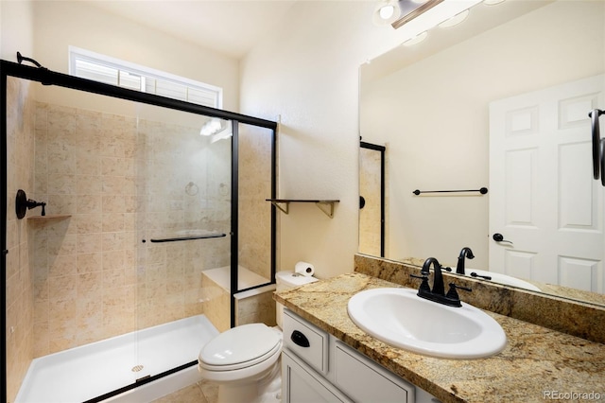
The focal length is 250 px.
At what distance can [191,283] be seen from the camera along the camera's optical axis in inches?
87.3

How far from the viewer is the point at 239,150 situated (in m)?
2.03

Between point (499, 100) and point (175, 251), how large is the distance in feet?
7.60

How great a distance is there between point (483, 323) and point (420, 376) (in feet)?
1.21

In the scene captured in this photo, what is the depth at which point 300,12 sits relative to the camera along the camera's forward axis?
188 cm

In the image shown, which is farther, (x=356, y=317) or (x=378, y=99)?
(x=378, y=99)

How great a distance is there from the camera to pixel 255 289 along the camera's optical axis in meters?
2.04

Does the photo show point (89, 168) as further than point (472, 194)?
Yes

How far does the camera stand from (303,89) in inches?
72.6

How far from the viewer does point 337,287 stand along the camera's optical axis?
115 cm

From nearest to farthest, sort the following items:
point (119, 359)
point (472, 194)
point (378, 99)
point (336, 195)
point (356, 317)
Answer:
point (356, 317)
point (472, 194)
point (378, 99)
point (336, 195)
point (119, 359)

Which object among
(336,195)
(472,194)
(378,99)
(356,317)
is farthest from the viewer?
(336,195)

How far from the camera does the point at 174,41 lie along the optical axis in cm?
235

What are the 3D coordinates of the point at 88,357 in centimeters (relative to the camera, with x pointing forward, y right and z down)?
(196, -170, 124)

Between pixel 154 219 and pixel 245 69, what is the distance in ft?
5.84

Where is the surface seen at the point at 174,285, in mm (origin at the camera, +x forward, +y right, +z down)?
(2158, -1123, 733)

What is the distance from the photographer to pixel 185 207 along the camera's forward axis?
6.68 ft

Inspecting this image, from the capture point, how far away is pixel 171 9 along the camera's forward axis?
1981 millimetres

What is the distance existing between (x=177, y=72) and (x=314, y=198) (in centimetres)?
190

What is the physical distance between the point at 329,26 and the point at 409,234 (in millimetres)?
1426

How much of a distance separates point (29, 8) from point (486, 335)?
309 centimetres

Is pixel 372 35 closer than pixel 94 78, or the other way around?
pixel 372 35

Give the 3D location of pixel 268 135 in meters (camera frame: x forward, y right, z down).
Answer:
(2.18, -0.30, -0.58)
